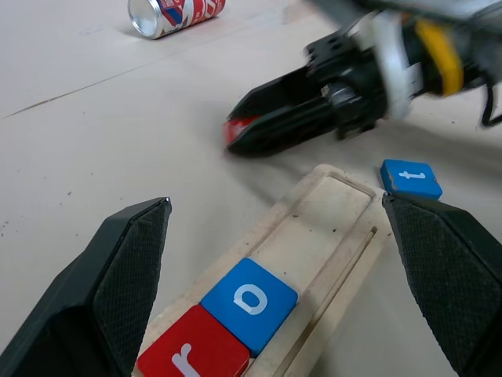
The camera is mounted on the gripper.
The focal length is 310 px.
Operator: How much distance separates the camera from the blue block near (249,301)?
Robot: Depth: 5.1 in.
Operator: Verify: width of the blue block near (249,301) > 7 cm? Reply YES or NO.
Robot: NO.
